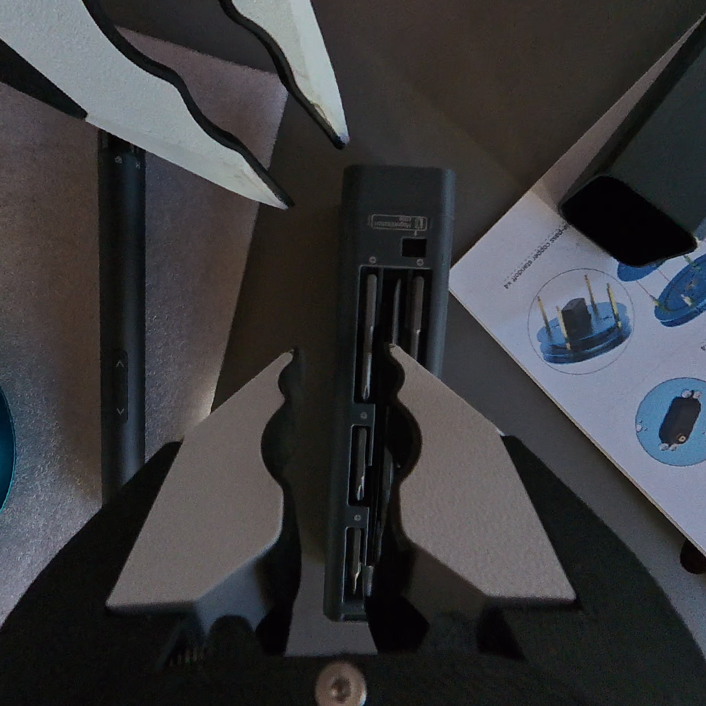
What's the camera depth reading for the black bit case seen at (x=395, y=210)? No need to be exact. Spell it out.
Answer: fifteen centimetres
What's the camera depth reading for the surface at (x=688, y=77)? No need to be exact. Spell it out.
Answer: fifteen centimetres
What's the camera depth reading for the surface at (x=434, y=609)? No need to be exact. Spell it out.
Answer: seven centimetres
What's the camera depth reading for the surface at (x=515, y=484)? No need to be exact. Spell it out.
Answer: eight centimetres
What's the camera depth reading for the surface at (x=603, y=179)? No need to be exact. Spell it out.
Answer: seventeen centimetres
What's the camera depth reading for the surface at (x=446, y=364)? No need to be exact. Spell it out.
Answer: twenty centimetres
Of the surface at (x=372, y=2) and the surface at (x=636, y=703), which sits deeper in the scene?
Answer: the surface at (x=372, y=2)
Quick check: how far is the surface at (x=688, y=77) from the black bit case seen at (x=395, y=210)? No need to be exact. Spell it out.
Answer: ten centimetres
